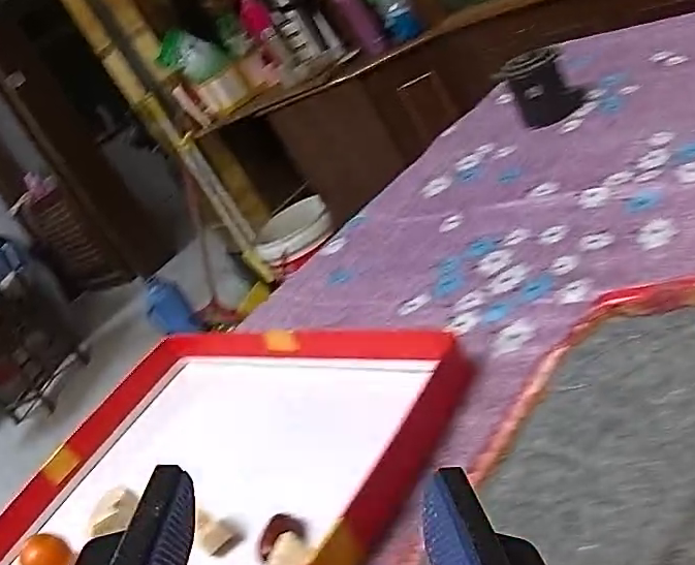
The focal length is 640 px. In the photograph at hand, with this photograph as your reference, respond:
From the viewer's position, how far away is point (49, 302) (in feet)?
10.73

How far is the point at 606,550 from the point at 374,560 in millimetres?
101

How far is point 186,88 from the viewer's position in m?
2.12

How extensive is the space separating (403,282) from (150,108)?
2107mm

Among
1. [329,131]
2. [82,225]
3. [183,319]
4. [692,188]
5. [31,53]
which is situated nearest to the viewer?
[692,188]

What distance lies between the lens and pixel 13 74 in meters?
3.41

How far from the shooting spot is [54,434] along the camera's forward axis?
2628 millimetres

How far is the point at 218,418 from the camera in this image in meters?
0.41

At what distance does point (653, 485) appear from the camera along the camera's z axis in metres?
0.21

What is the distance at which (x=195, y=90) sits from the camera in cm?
210.7

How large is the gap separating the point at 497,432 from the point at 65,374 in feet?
11.13

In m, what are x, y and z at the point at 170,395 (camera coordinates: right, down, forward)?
(-0.134, 0.085, 0.465)

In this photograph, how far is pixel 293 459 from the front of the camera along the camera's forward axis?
33.4cm

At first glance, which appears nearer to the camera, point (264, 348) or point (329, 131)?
point (264, 348)

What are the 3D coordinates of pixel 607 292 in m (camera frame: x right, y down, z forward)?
(0.138, 0.004, 0.317)

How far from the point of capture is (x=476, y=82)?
1.57 meters

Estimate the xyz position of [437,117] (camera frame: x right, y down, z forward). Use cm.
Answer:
(24.1, -43.8, 163.9)

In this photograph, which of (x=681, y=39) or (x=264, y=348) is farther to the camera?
(x=681, y=39)

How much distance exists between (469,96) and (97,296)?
10.966 ft

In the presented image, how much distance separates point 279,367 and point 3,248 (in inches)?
128.35

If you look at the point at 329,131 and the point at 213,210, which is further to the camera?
the point at 213,210

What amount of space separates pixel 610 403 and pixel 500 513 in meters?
0.07

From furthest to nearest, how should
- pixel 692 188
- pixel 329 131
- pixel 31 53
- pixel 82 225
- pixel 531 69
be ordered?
pixel 82 225, pixel 31 53, pixel 329 131, pixel 531 69, pixel 692 188
